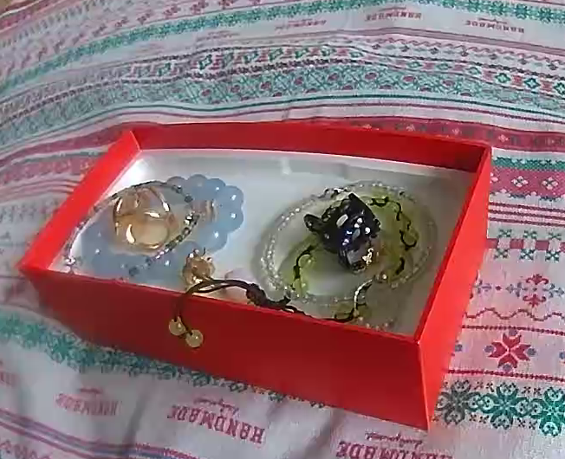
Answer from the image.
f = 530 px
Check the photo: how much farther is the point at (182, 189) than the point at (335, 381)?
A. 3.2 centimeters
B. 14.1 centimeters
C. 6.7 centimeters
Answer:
C
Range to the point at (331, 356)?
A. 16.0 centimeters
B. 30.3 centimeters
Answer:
A
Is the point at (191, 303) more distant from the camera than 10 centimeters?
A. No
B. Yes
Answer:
B
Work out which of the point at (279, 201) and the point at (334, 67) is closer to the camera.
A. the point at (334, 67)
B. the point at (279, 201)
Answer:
B
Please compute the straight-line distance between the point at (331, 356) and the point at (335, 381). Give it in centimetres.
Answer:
1.6 centimeters.
